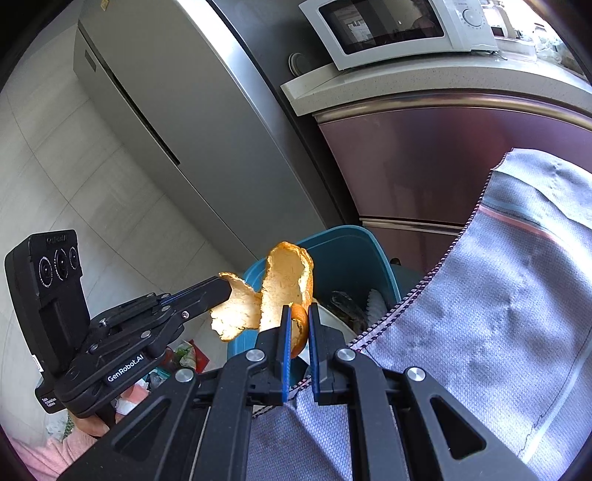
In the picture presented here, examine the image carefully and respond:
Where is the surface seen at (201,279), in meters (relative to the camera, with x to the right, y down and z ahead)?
(-0.614, 0.147, 1.356)

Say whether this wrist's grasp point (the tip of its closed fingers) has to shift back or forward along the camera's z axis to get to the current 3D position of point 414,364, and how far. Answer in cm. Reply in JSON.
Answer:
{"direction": "back", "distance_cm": 2.4}

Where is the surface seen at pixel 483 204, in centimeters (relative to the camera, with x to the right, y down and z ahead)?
(15.3, -4.2, 13.6)

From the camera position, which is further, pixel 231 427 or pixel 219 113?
pixel 219 113

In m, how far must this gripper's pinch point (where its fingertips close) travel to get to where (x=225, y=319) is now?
0.067

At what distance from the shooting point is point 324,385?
69 millimetres

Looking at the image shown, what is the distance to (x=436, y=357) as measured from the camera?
0.100m

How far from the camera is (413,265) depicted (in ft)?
2.248

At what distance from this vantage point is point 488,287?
0.341ft

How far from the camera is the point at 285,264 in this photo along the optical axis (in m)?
0.158

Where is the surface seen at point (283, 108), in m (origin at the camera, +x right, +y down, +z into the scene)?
(-0.032, -0.335, 0.437)

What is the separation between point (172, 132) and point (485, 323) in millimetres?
819

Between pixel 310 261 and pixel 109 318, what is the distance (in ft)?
0.550

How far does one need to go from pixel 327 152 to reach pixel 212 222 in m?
0.698

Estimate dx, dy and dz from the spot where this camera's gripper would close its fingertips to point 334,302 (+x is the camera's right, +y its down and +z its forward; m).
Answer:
(0.055, 0.034, 0.203)

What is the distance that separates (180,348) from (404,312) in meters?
1.493

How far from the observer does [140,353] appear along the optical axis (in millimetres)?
95

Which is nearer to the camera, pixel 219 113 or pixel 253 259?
pixel 219 113

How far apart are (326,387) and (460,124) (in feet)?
1.454

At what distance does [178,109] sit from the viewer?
465mm

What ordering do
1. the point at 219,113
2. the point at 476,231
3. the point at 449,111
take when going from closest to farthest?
the point at 476,231, the point at 449,111, the point at 219,113

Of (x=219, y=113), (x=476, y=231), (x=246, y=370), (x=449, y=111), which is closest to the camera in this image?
(x=246, y=370)

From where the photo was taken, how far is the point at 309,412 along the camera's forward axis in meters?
0.114

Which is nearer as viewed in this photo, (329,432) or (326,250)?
(329,432)

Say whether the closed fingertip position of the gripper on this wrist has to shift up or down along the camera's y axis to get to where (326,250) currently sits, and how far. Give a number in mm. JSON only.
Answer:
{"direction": "up", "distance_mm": 44}

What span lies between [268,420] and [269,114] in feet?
1.656

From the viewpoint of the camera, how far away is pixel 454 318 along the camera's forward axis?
10.8 cm
